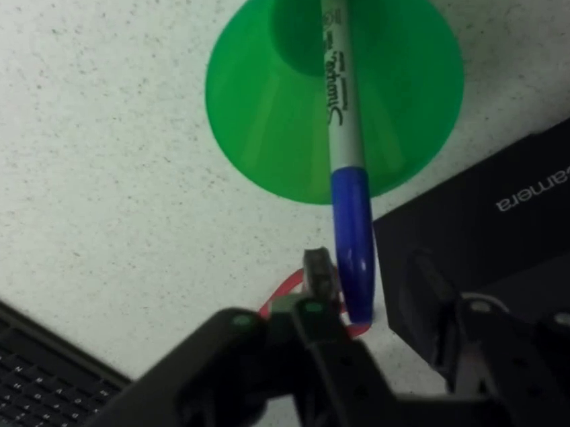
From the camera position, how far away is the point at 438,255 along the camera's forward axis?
8.92 inches

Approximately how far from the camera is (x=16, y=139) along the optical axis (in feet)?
0.840

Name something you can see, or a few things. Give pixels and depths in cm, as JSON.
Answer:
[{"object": "blue cap", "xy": [354, 238], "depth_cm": 15.4}, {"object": "cup", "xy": [245, 113], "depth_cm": 17.6}]

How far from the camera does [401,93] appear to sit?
17.5cm

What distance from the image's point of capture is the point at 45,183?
27.4 centimetres

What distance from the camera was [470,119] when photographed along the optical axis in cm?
24.0

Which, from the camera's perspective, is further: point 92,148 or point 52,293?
point 52,293

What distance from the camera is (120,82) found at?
233mm

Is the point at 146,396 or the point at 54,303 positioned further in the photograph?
the point at 54,303

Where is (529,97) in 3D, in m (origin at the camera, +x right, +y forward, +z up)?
(0.113, 0.232, 0.054)

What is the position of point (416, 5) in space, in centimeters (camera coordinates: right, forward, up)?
(3.5, 13.4, 5.6)

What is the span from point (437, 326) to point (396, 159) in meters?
0.060

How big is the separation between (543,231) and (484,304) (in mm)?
90

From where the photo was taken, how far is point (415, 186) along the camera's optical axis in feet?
0.873

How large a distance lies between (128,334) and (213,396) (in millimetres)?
289

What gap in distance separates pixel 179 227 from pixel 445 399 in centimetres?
21.9

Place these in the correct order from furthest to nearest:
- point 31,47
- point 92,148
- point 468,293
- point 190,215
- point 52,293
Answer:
point 52,293
point 190,215
point 92,148
point 31,47
point 468,293

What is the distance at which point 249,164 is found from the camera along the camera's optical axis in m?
0.168
